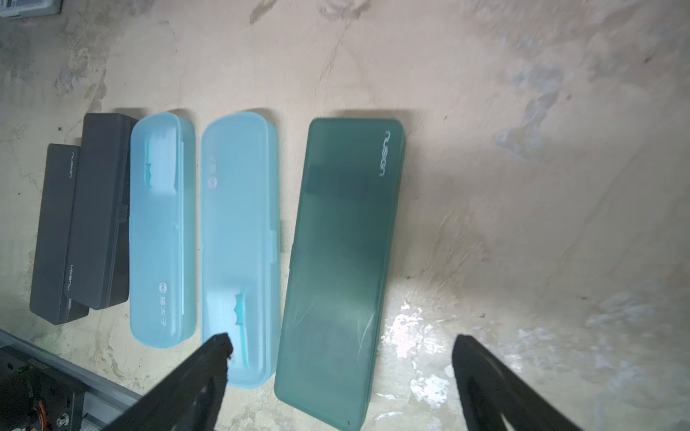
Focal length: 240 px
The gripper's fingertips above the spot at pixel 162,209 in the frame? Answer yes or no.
no
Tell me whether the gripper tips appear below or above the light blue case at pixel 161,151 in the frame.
below
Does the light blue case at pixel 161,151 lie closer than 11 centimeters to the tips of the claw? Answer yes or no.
no
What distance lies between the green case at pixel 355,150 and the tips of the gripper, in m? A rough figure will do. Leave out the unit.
0.12
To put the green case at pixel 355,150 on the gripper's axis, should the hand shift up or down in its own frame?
up
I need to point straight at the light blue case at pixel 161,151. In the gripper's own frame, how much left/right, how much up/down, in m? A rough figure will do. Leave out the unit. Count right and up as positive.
[-0.18, 0.03]
